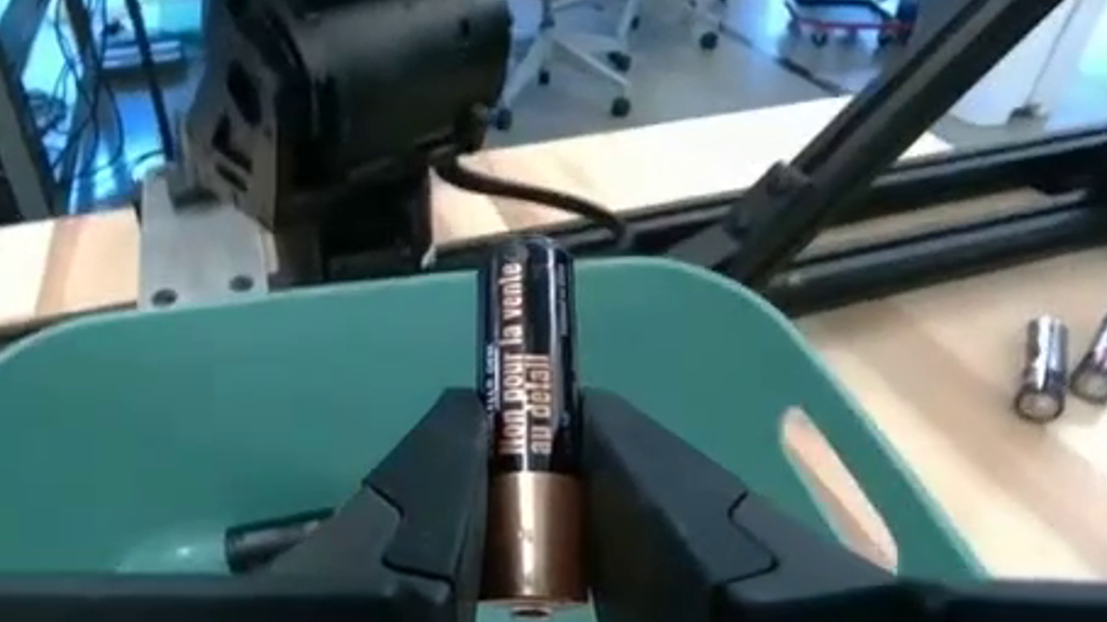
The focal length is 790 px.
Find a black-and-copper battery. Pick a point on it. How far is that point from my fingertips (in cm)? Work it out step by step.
Where the fingertips would meet: at (529, 428), depth: about 11.0 cm
Black-and-copper battery: at (532, 567), depth: about 9.0 cm
Ahead = object depth - fingertip depth = 9.0 - 11.0 = -2.0 cm
Right of the fingertips: about -0.1 cm
Down from the fingertips: about 1.2 cm
Distance = sqrt(ahead^2 + right^2 + down^2) = sqrt((-2.0)^2 + (-0.1)^2 + 1.2^2) = 2.3 cm
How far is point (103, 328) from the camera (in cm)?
20.1
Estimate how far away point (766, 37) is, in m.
2.87
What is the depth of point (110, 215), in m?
0.41
